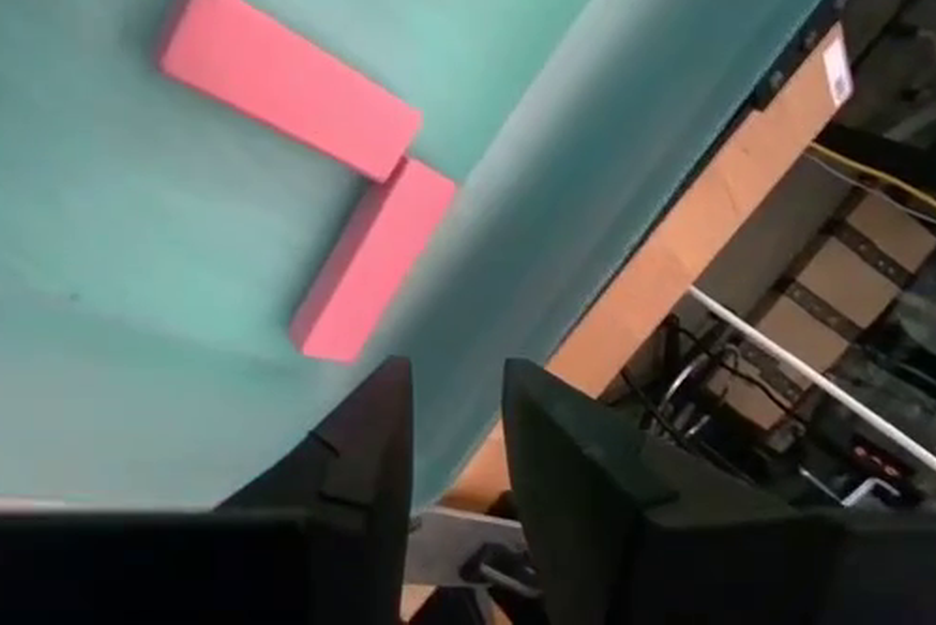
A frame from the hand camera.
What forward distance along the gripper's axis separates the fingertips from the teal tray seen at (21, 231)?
5.7 centimeters from the fingertips.
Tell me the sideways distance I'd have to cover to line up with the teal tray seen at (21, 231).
10.7 centimeters left, roughly.
